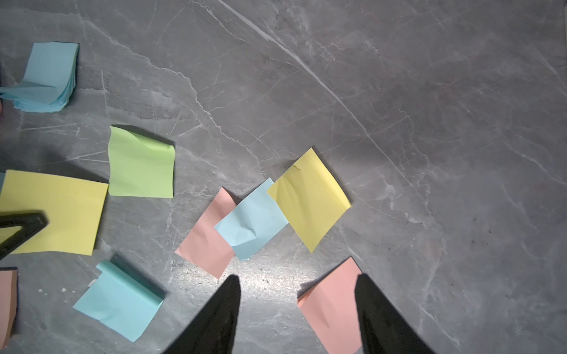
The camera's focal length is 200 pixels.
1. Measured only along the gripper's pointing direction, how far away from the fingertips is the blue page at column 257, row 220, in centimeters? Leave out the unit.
11.3
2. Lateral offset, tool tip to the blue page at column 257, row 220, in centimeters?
left: 4.1
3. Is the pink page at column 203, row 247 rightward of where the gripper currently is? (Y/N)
N
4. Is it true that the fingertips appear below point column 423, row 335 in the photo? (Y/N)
N
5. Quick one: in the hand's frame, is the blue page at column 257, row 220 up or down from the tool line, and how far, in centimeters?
down: 5.6
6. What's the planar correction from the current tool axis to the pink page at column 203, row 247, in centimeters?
left: 9.4, down: 7.0
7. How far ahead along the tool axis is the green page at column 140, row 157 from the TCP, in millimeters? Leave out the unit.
146
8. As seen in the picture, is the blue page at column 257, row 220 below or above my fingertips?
above
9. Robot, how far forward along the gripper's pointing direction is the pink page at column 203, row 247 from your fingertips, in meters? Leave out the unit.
0.090
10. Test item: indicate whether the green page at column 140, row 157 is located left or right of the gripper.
left
